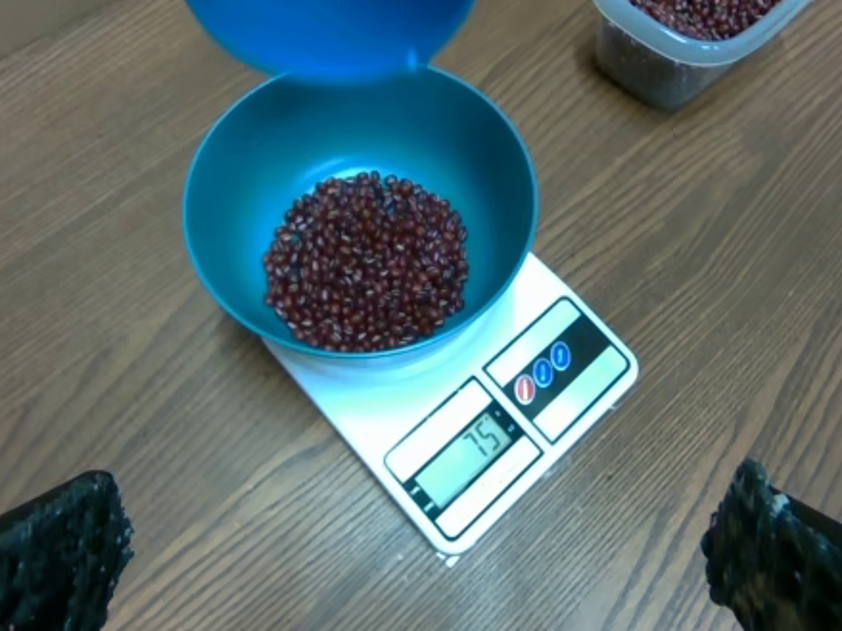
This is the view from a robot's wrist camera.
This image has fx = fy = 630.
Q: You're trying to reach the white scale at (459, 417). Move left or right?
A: right
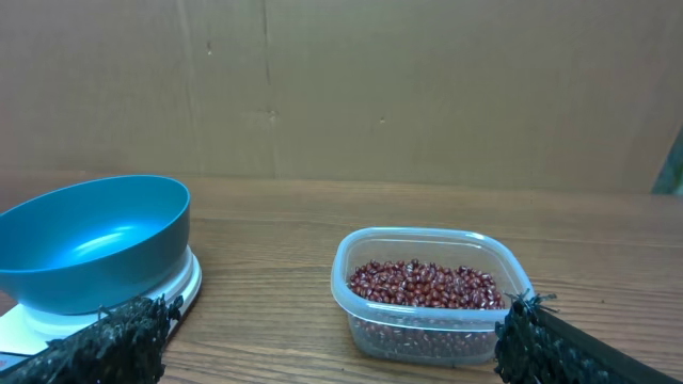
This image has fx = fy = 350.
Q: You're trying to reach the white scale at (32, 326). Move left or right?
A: left
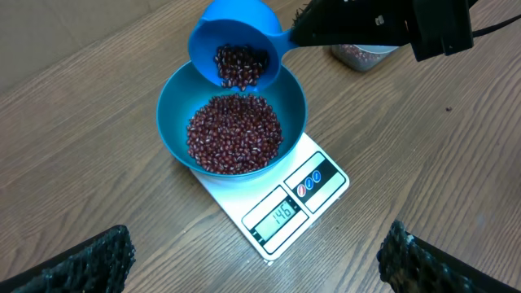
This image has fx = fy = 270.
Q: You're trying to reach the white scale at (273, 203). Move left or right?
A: right
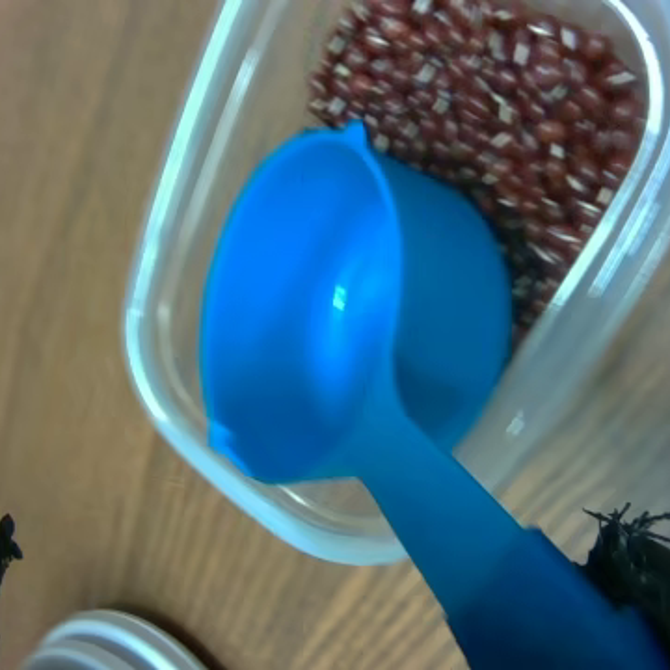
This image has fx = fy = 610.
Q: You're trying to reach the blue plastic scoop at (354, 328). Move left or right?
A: right
